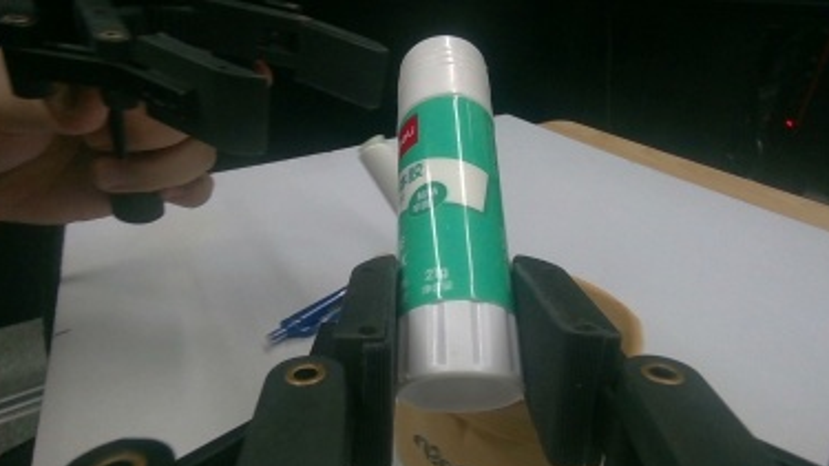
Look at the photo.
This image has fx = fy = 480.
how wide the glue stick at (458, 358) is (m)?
That'd be about 0.021 metres.

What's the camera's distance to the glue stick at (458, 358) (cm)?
8.3 centimetres, roughly.

